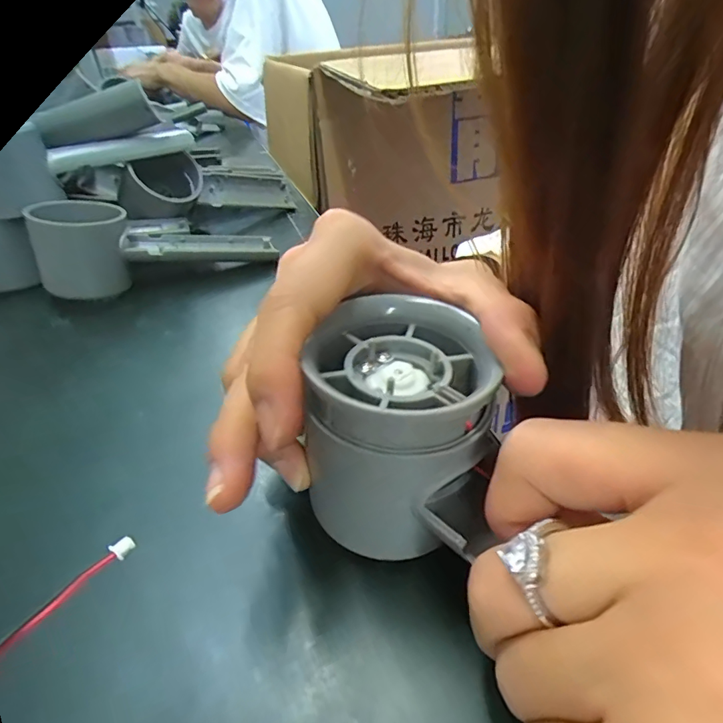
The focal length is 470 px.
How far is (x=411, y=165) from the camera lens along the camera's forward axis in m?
0.483

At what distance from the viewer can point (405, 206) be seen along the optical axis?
502 mm

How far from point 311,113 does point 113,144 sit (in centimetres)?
16.9

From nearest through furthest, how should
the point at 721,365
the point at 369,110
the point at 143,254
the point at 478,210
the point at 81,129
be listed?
the point at 721,365 < the point at 143,254 < the point at 81,129 < the point at 369,110 < the point at 478,210

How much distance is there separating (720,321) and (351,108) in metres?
0.362

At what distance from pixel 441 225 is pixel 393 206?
6.3 cm

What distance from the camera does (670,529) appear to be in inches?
2.86

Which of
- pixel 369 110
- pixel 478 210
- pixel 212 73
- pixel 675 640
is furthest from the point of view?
pixel 212 73

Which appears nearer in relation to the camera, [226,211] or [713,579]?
[713,579]

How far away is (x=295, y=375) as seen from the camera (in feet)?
0.378

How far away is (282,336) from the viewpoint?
119 millimetres

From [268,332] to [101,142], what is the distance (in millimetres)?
317

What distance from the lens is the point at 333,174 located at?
45.8 cm

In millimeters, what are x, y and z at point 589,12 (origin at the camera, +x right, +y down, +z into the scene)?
(50, -77, 102)

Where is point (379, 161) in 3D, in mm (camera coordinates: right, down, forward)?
(18, -200, 467)

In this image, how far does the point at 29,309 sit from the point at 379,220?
1.082 ft

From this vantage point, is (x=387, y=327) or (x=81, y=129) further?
(x=81, y=129)

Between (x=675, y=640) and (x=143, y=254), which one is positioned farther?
(x=143, y=254)

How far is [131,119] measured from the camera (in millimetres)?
341

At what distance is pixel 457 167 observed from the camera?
0.483 metres

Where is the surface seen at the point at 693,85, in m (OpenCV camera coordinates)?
(0.078, -0.065, 0.110)

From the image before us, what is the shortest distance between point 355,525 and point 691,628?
0.318 ft

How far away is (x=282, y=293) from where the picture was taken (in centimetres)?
12.4
